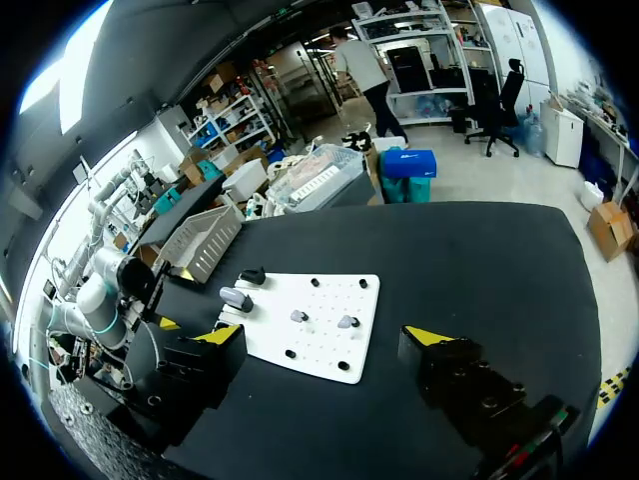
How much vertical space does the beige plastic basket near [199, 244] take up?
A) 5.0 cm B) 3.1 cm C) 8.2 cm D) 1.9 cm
C
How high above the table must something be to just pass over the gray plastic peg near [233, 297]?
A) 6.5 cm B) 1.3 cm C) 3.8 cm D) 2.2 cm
A
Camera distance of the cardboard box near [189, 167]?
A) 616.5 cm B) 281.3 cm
B
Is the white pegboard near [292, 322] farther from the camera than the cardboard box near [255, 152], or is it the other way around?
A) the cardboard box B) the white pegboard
A
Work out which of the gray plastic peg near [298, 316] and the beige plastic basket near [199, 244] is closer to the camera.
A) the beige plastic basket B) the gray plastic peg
B
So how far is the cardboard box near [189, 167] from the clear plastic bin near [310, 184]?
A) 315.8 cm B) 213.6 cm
A
